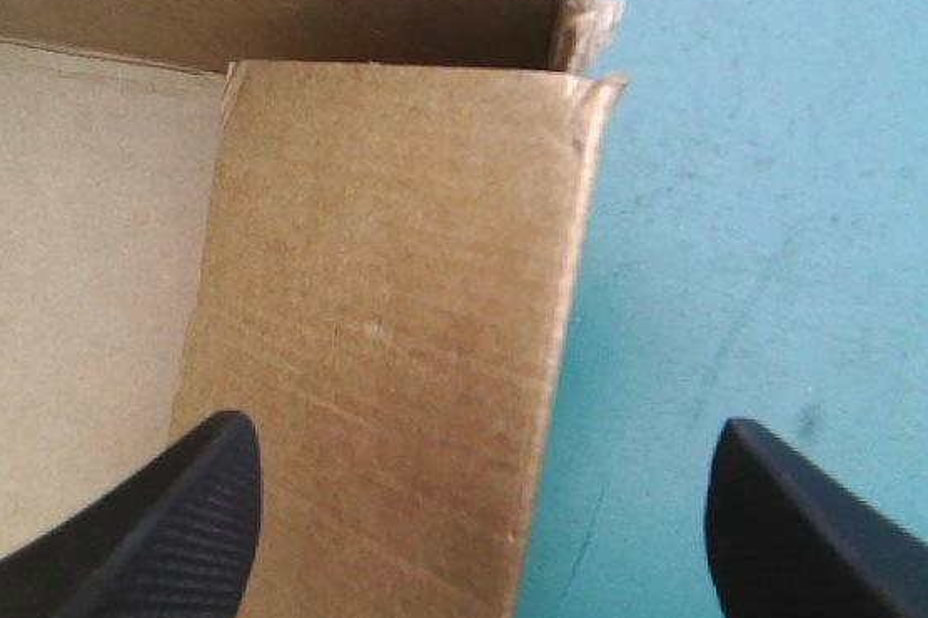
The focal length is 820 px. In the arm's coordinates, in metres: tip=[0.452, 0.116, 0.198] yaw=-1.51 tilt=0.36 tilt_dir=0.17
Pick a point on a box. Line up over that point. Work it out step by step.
Box: at (152, 254)
Spot straight below the gripper: (494, 367)
Error right in the picture: about -0.097 m
Error up in the picture: about 0.030 m
Picture right, in the arm's axes = (cos(yaw), sin(yaw)) = (cos(-1.51), sin(-1.51)) = (0.061, -0.998)
Picture up, in the arm's axes = (-sin(yaw), cos(yaw)) = (0.998, 0.061)
Move = error right * picture right + error up * picture up = -0.097 * (0.061, -0.998) + 0.030 * (0.998, 0.061) = (0.024, 0.099) m
Target = tip + move = (0.452, 0.116) + (0.024, 0.099) = (0.476, 0.215) m
Length of the move = sqrt(0.024^2 + 0.099^2) = 0.102 m
Already lined up (within 0.02 m)? 0.102 >= 0.02, so no
